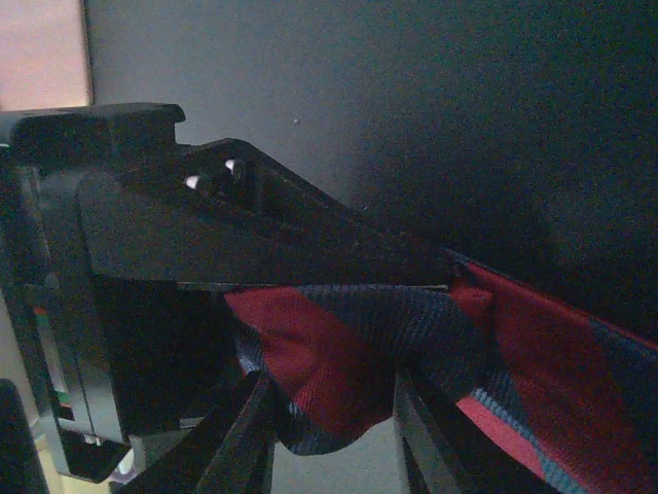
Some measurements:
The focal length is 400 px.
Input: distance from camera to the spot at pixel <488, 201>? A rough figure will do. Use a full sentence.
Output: The depth at the spot at pixel <488, 201> is 10 cm.
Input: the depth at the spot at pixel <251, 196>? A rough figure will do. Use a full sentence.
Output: From the viewpoint of this photo, the spot at pixel <251, 196> is 13 cm away.
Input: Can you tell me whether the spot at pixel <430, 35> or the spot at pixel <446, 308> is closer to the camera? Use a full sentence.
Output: Depth-wise, of the spot at pixel <430, 35> and the spot at pixel <446, 308>, the nearer is the spot at pixel <446, 308>.
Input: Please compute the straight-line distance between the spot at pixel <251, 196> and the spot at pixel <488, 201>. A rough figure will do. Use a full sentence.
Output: A string stretched from the spot at pixel <251, 196> to the spot at pixel <488, 201> would measure 7 cm.
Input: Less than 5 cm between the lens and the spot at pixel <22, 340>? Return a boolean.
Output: false
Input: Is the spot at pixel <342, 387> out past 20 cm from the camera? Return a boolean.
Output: false
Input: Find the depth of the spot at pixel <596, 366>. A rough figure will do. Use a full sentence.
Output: Judging by eye, the spot at pixel <596, 366> is 8 cm from the camera.
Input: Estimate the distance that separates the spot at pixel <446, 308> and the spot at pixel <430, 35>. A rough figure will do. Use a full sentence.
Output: The segment joining the spot at pixel <446, 308> and the spot at pixel <430, 35> has a length of 7 cm.
